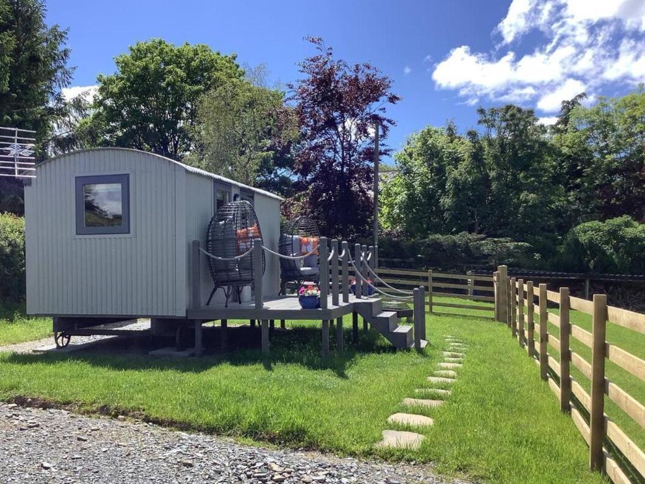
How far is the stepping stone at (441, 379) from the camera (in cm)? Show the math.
Edge pixels: (426, 379), (455, 381)
Real size ≈ 31.3 cm
Size in pixels = √((455 − 426)² + (381 − 379)²) = 29 px
Focal length ≈ 610 px
Depth = focal length × real size / size in pixels = 610 × 31.3 / 29 = 658.4 cm
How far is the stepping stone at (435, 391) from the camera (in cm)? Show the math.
Edge pixels: (415, 390), (451, 393)
Real size ≈ 35.7 cm
Size in pixels = √((451 − 415)² + (393 − 390)²) = 36 px
Depth = focal length × real size / size in pixels = 610 × 35.7 / 36 = 604.9 cm
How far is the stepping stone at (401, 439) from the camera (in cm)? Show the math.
Edge pixels: (382, 437), (423, 440)
Real size ≈ 29.9 cm
Size in pixels = √((423 − 382)² + (440 − 437)²) = 41 px
Depth = focal length × real size / size in pixels = 610 × 29.9 / 41 = 444.9 cm
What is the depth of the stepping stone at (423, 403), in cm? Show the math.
Edge pixels: (402, 401), (441, 404)
Real size ≈ 36.1 cm
Size in pixels = √((441 − 402)² + (404 − 401)²) = 39 px
Depth = focal length × real size / size in pixels = 610 × 36.1 / 39 = 564.6 cm
